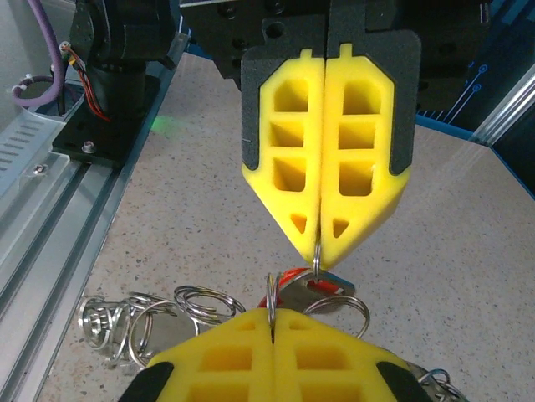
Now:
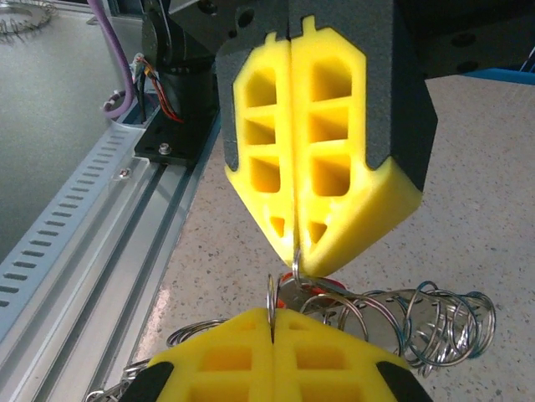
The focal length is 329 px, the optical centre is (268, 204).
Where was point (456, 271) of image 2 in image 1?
[358, 280]
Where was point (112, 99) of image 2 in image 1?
[23, 83]
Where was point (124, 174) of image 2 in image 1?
[39, 170]
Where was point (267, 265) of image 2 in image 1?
[195, 272]
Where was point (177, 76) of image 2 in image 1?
[108, 73]
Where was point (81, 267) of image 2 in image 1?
out of view
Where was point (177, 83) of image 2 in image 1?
[107, 80]
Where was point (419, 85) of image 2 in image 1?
moved
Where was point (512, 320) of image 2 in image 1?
[398, 319]
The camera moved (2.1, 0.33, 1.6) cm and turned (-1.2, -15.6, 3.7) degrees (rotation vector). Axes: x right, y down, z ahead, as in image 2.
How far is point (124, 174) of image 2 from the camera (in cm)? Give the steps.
Match in image 1: (39, 170)
Lens distortion: small
With the camera's turn undone = (39, 170) rotated by (1.2, 15.6, -3.7) degrees = (151, 178)
Parallax in x = 151 - 124 = 27 px
Pixels from centre = 151 - 268 = -117 px
Depth = (focal length * move right - pixels from centre * move ahead) / parallax = (329 * 2.1 - (-117) * 1.6) / 27 = (690.9 - (-187.2)) / 27 = 878.1 / 27 = 32.5 cm
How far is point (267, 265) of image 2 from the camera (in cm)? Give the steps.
Match in image 1: (195, 272)
Lens distortion: small
With the camera's turn undone = (195, 272) rotated by (1.2, 15.6, -3.7) degrees = (290, 265)
Parallax in x = 290 - 267 = 23 px
Pixels from centre = 290 - 268 = 22 px
Depth = (focal length * move right - pixels from centre * move ahead) / parallax = (329 * 2.1 - 22 * 1.6) / 23 = (690.9 - 35.2) / 23 = 655.7 / 23 = 28.5 cm
